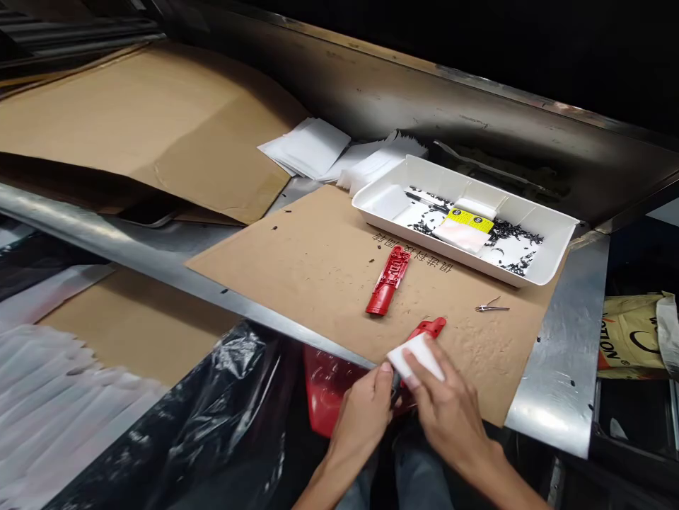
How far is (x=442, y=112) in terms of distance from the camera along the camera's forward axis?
1.351 ft

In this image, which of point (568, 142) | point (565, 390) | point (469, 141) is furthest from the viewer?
point (469, 141)

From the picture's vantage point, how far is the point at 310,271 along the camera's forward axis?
44.4 centimetres

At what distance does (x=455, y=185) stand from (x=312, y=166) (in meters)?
0.318

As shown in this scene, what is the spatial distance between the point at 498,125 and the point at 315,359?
0.782 meters

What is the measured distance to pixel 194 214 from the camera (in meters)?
0.552

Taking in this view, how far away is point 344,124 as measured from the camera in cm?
63.2

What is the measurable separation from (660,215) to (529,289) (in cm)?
35.4

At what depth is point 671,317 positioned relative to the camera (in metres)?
0.308

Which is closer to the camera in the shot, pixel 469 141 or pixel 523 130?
pixel 523 130

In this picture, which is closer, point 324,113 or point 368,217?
point 368,217

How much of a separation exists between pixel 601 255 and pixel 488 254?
275mm

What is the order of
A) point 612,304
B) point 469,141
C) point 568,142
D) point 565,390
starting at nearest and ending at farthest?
point 565,390
point 568,142
point 469,141
point 612,304

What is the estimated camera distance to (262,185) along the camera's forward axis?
54.8 centimetres

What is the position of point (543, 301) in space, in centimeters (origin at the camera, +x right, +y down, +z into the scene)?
(34.9, 11.3, 31.4)

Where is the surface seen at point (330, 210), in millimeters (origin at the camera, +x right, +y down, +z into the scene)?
(-13, -117, 506)

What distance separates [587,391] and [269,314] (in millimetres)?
505

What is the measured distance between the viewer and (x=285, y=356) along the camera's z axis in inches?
21.54

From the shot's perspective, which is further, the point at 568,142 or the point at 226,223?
the point at 226,223

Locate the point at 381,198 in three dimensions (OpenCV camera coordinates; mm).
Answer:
(74, -138, 434)

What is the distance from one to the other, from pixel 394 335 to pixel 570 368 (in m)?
0.287

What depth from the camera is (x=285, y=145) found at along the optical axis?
21.96 inches

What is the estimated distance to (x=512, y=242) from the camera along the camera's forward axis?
382 millimetres
